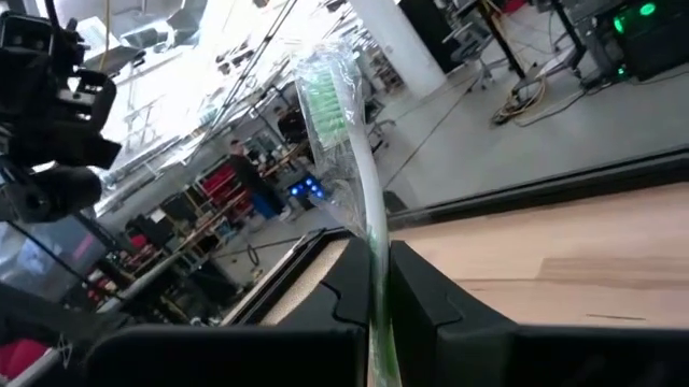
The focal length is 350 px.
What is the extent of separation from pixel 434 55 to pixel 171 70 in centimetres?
409.5

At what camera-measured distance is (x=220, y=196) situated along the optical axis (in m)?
5.39

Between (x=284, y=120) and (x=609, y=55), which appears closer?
(x=609, y=55)

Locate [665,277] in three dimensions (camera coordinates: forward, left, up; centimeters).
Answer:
(20.7, -19.1, -4.9)

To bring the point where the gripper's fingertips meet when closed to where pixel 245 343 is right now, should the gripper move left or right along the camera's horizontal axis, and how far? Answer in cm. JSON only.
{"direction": "left", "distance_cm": 2.0}

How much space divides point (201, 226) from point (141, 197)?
0.92 m

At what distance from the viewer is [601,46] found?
8.036 ft

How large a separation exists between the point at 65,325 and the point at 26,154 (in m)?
0.24

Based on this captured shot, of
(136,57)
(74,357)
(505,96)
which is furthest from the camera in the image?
(136,57)

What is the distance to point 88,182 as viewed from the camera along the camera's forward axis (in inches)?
16.83

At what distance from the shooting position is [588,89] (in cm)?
265.8

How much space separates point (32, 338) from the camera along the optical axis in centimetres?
45.6

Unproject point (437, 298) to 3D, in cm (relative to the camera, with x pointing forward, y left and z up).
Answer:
(6.9, -1.8, -2.0)

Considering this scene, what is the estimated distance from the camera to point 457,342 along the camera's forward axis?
52 mm

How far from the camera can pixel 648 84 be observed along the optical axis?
218.5 centimetres

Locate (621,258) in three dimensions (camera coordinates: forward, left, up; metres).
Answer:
(0.236, -0.189, -0.043)

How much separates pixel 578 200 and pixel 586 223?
0.04m

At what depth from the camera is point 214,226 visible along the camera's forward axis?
536.9 centimetres

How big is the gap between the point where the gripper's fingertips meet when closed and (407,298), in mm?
34

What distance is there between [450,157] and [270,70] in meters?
3.49

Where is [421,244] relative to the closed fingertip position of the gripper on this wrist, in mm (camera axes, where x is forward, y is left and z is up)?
(326, -85, -43)

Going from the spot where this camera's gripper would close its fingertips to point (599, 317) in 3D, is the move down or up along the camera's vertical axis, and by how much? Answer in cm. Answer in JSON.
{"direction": "down", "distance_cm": 5.7}

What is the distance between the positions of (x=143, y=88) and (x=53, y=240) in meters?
4.35

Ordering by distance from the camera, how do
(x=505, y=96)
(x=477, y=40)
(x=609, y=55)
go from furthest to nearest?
(x=477, y=40) → (x=505, y=96) → (x=609, y=55)

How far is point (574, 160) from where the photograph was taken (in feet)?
6.65

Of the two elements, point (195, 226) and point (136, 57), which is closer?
point (136, 57)
